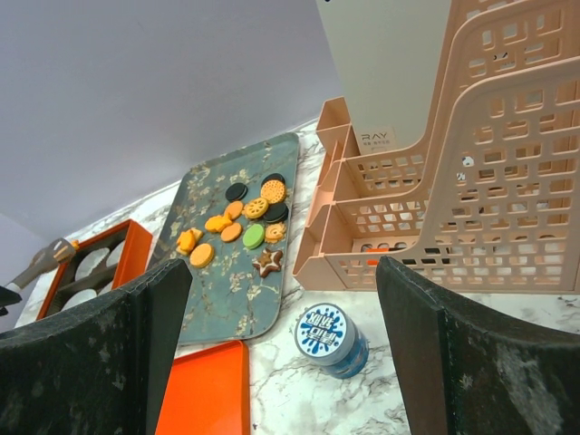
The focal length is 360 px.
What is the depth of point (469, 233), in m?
0.32
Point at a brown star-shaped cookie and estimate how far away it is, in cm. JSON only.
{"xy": [266, 263], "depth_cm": 55.2}
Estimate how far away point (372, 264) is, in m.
0.41
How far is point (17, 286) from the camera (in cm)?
60.5
